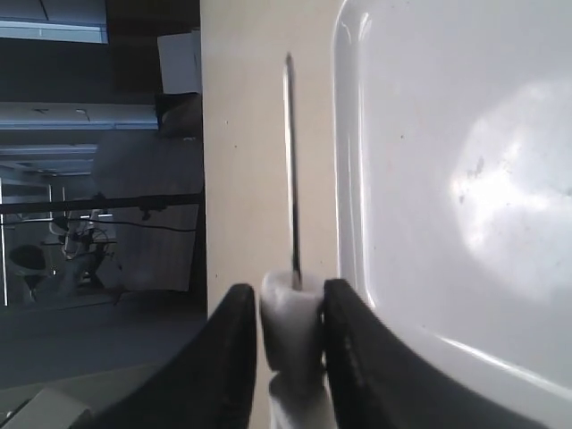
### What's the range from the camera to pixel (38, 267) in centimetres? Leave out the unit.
289.3

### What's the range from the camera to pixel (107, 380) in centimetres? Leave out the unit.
138.2

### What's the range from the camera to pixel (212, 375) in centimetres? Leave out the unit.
7.4

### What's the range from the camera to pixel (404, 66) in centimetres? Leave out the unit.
21.8

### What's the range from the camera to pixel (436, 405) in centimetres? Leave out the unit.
6.3

